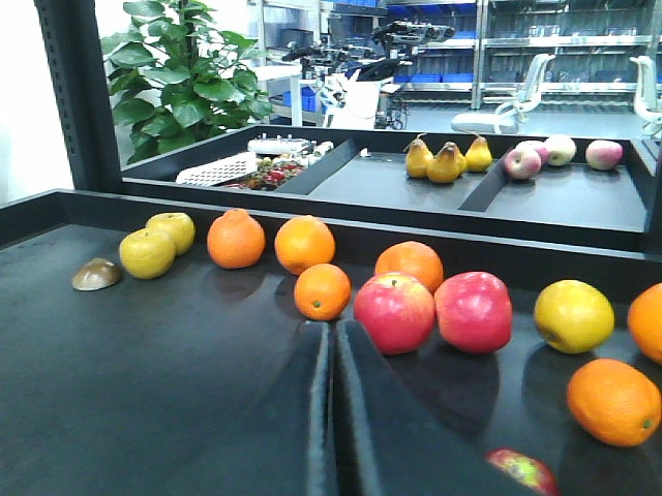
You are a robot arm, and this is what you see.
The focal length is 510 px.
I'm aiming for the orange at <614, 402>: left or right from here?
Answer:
Right
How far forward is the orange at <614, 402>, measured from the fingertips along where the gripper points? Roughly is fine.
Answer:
25 cm
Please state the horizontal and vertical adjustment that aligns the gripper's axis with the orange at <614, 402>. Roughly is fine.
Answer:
25 cm to the right, 22 cm down
